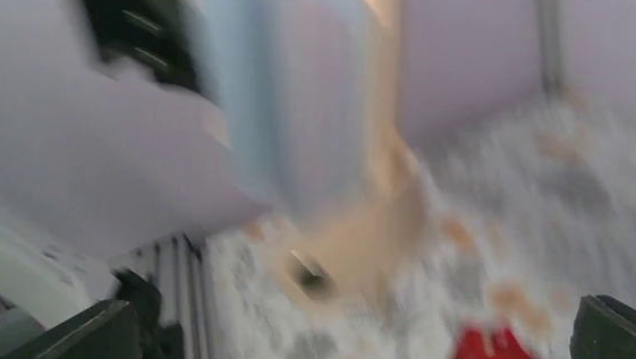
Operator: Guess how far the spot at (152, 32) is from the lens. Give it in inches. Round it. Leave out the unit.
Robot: 10
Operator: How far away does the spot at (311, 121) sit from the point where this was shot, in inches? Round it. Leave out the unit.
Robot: 7
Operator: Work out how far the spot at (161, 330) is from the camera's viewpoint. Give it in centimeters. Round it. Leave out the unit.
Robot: 65
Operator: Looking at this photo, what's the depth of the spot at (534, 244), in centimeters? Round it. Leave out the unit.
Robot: 59
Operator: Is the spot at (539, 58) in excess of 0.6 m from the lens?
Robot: yes
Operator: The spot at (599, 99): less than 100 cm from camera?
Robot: yes
